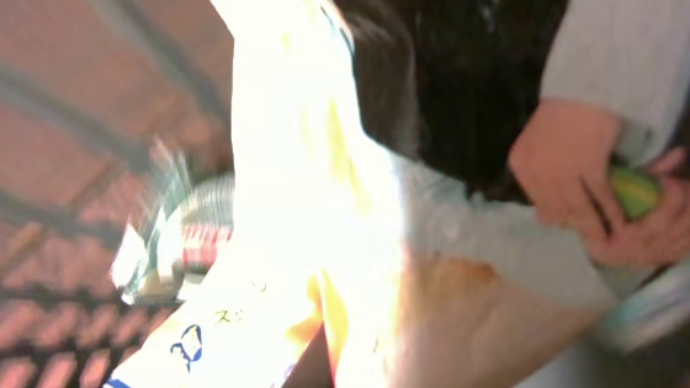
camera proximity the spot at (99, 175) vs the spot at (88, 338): The spot at (99, 175).
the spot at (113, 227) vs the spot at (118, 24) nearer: The spot at (118, 24).
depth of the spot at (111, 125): 14 centimeters.
